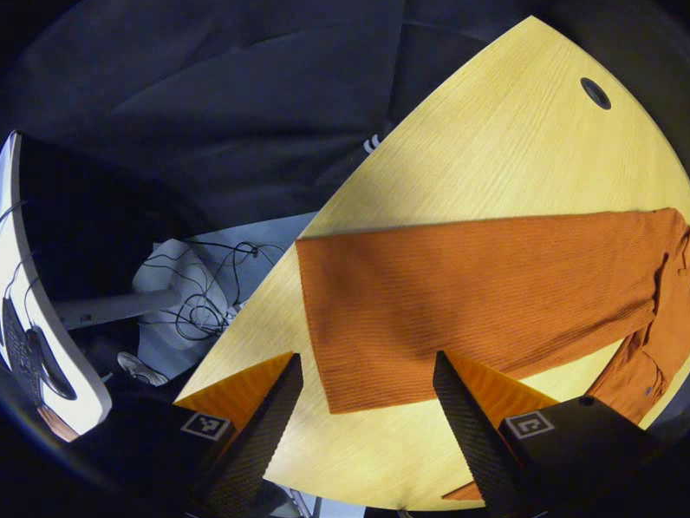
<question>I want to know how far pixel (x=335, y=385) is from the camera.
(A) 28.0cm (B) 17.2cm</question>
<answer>B</answer>
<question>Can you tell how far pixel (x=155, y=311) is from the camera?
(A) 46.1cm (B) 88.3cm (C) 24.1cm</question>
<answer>B</answer>
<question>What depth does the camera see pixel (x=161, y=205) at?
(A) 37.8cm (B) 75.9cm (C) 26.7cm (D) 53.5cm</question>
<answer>B</answer>
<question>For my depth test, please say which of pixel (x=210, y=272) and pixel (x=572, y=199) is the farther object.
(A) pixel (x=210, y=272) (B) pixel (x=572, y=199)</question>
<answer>A</answer>
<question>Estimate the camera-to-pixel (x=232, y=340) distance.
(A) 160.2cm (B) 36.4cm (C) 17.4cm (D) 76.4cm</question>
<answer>C</answer>
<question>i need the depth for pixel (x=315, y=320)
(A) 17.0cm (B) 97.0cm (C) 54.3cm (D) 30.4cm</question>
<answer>A</answer>
